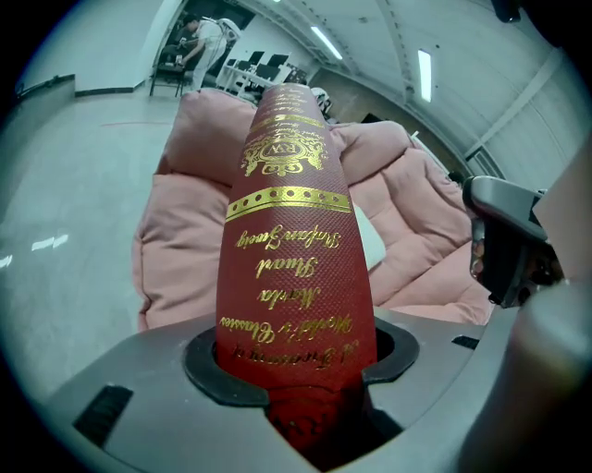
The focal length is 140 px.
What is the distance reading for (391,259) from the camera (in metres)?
0.318

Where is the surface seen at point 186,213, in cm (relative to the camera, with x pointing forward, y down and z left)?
(17.4, -3.3, 16.5)

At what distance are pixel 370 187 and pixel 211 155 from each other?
0.414m

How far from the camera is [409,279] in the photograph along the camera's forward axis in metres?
0.285

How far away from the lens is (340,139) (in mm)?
335

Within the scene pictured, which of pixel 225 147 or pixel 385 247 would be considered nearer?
pixel 225 147

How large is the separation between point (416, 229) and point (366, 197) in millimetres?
177

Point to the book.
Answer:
(291, 240)

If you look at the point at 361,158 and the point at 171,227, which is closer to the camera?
the point at 171,227

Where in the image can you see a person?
(202, 42)

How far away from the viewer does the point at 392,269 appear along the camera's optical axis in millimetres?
306

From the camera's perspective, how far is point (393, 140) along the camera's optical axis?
0.355 m

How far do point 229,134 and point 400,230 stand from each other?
1.515ft

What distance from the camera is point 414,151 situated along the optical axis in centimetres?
35.0

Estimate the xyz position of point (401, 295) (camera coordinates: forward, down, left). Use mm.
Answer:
(280, 143, -252)

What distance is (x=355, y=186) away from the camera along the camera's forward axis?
397mm

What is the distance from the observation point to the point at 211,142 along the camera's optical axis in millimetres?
184

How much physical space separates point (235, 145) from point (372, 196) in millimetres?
375

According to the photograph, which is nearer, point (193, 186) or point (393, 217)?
point (193, 186)
